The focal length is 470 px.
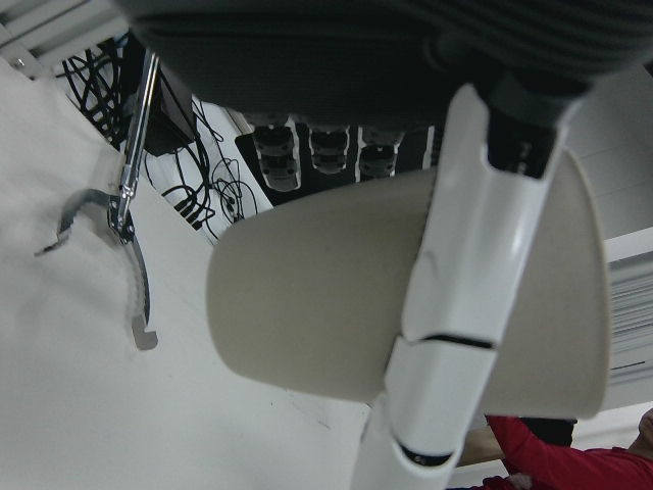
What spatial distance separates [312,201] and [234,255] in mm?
26

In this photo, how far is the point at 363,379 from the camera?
0.112 meters

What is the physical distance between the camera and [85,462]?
36.1 centimetres

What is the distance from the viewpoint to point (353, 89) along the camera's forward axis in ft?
0.283

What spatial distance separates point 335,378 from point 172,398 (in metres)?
0.418

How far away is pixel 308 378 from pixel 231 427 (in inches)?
19.62

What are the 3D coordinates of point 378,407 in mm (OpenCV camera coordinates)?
(10, 33, 95)

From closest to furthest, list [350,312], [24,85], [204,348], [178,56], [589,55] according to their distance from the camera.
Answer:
[589,55] → [178,56] → [350,312] → [24,85] → [204,348]

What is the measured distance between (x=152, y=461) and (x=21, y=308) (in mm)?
183

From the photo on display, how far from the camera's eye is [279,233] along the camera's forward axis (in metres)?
0.121

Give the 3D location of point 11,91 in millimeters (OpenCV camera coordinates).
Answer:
(-266, -127, 395)

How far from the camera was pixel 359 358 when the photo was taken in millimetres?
110

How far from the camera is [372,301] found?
0.348 feet

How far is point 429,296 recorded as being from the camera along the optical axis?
82 mm

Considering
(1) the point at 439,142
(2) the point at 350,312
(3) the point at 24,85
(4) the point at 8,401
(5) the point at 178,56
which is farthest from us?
(3) the point at 24,85

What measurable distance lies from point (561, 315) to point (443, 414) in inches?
1.31

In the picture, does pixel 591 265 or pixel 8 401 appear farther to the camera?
pixel 8 401

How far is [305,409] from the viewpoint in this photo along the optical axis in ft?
2.603

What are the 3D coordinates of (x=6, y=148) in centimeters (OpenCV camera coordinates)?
(-25.7, -7.5, 37.5)

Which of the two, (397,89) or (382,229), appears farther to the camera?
(382,229)

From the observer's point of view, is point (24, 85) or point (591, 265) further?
point (24, 85)

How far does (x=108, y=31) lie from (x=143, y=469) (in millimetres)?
374

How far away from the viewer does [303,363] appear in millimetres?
117
